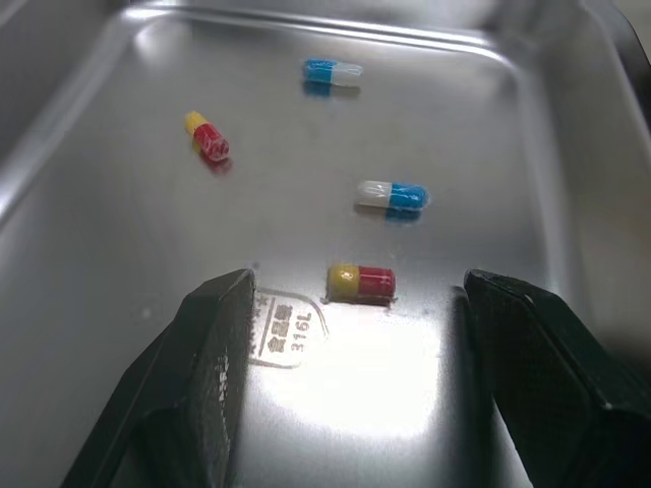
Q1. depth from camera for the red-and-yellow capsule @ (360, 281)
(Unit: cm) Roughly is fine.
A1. 10 centimetres

